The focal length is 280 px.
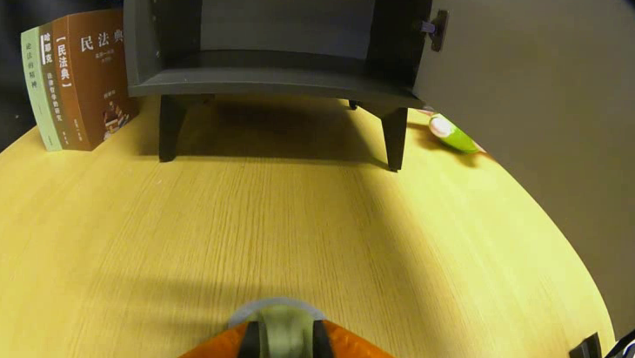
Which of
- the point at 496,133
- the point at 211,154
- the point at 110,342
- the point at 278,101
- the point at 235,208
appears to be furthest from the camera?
the point at 278,101

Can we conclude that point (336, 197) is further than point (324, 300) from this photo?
Yes

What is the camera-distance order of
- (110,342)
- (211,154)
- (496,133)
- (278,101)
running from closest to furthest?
(110,342), (496,133), (211,154), (278,101)

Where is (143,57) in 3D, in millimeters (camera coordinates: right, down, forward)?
(-188, -162, 241)

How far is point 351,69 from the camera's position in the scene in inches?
15.49

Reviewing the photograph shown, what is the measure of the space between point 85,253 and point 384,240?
0.294 metres

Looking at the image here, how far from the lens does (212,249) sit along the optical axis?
22.4cm

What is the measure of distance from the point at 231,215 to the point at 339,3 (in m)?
0.491

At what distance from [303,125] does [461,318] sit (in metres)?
0.387

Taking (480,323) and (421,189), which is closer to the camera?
(480,323)

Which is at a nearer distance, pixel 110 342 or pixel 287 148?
pixel 110 342

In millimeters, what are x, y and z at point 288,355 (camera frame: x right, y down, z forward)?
(-14, 114, 129)

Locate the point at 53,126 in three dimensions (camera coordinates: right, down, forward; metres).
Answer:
(-0.416, -0.108, 0.288)

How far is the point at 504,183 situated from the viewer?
16.43 inches

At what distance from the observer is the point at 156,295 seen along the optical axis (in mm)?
173

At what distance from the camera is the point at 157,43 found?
0.881 ft

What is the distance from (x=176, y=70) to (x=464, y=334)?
17.63 inches

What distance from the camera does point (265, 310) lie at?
0.168m

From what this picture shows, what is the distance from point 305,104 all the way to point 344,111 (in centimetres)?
8.0

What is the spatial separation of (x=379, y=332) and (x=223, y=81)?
0.301 metres

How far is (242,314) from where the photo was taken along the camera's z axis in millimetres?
174

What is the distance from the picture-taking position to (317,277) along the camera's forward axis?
217mm

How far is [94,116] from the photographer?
12.53 inches
